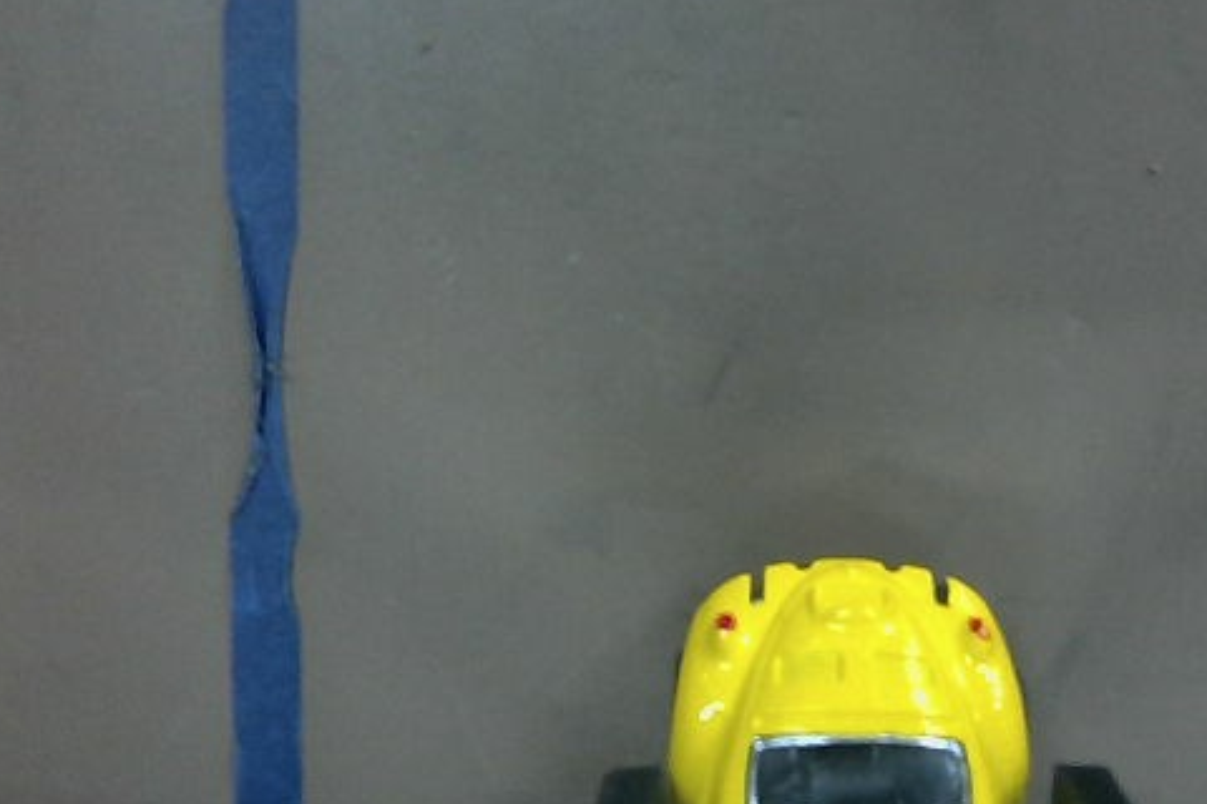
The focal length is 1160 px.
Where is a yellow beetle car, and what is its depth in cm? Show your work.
Location: (851, 719)
Endpoints: (672, 786), (1024, 786)
Apparent size = 1024 - 672 = 352 px
Real size ≈ 4.5 cm
Distance from the camera = focal length * real size / apparent size = 1160 * 4.5 / 352 = 14.8 cm
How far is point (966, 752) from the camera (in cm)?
14.2
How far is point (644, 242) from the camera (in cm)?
16.2
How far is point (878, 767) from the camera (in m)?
0.14
